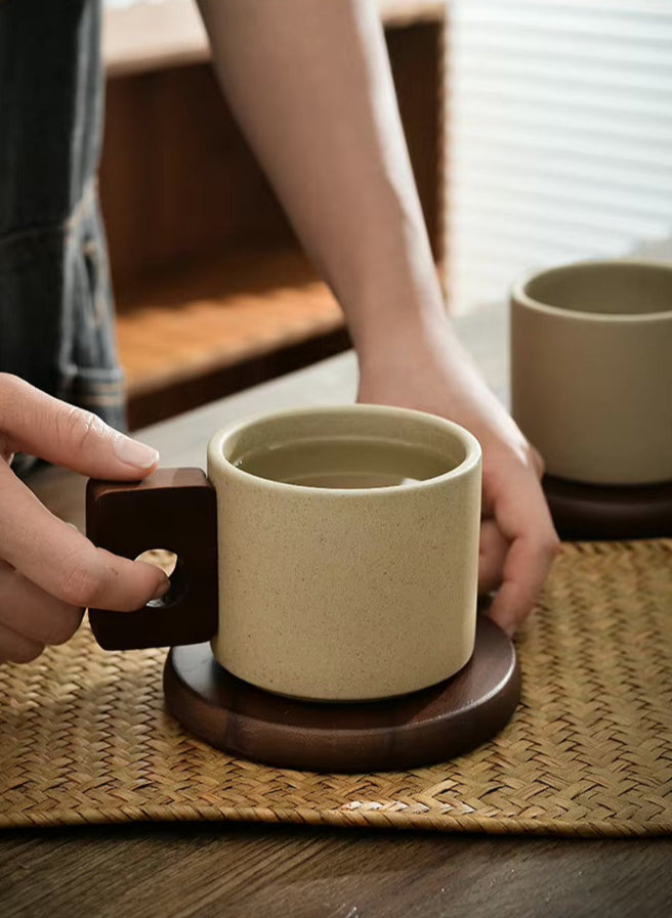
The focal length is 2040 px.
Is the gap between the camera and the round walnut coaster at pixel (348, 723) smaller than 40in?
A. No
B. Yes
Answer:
B
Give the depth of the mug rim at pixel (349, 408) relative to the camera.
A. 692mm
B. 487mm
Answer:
A
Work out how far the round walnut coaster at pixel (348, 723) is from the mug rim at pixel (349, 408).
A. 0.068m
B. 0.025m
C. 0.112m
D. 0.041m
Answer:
C
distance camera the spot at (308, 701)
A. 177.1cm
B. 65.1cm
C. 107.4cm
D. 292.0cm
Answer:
B
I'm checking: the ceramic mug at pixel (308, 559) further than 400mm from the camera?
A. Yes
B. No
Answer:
A
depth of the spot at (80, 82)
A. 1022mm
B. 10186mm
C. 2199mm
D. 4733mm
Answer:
A
